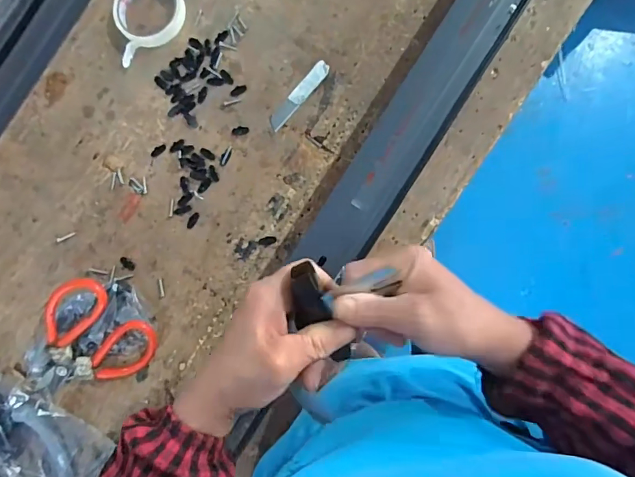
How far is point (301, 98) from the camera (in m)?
0.534
